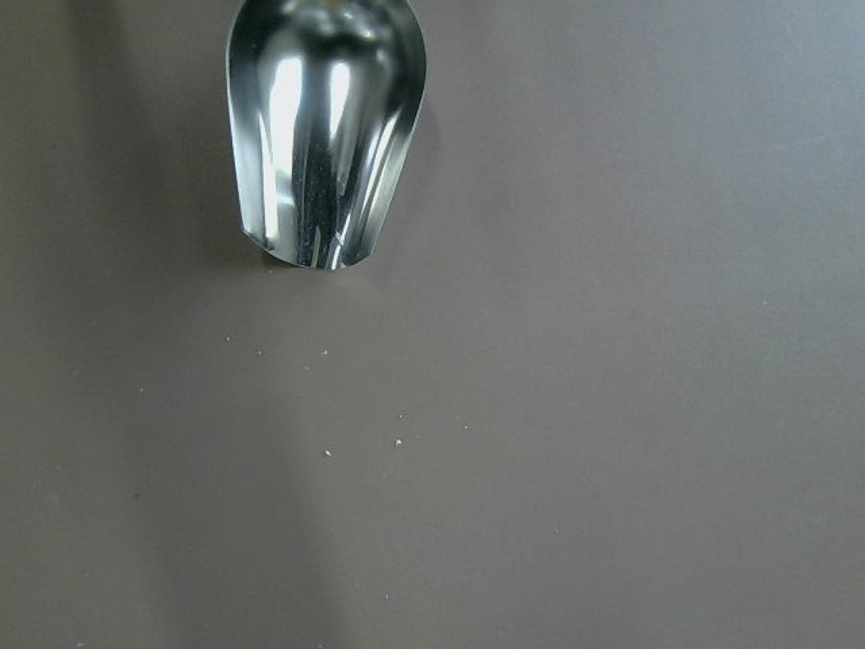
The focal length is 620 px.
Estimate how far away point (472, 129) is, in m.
0.339
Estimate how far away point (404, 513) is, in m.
0.345
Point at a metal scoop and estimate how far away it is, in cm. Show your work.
Pixel: (326, 123)
Opposite edges: (230, 135), (412, 135)
Apparent size = 412 - 230 = 182 px
True size ≈ 8.8 cm
Depth = focal length · true size / apparent size = 620 · 8.8 / 182 = 30.0 cm
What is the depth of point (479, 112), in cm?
33.9
